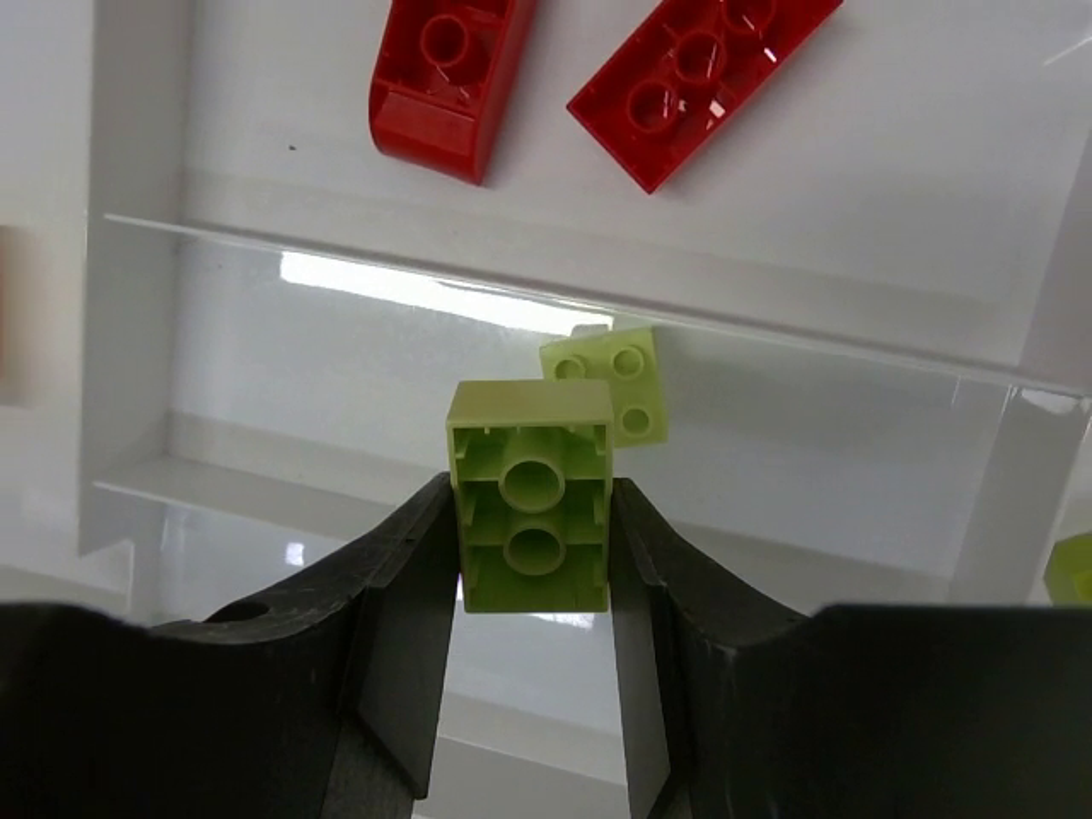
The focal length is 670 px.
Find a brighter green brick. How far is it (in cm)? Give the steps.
Pixel: (529, 442)
Edge pixels: (529, 381), (529, 611)
Size in the image = 611 − 381 = 230 px
Real size ≈ 4.8 cm
Distance from the camera = focal length × real size ÷ size in the image = 670 × 4.8 ÷ 230 = 14.0 cm
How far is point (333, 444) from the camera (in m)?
0.220
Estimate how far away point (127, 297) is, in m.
0.200
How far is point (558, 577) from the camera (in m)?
0.139
